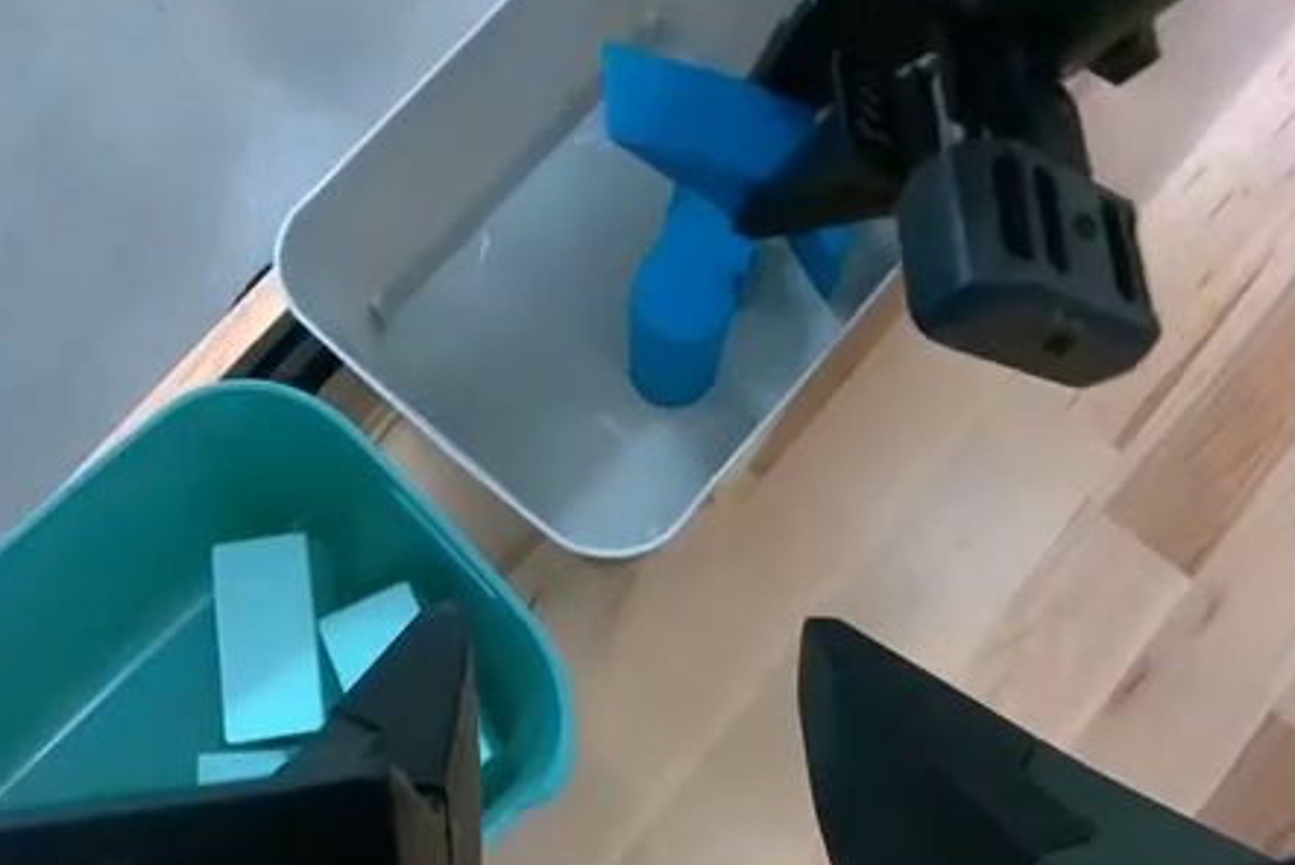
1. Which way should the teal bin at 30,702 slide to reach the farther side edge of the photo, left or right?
right
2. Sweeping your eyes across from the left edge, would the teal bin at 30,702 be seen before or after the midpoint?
before
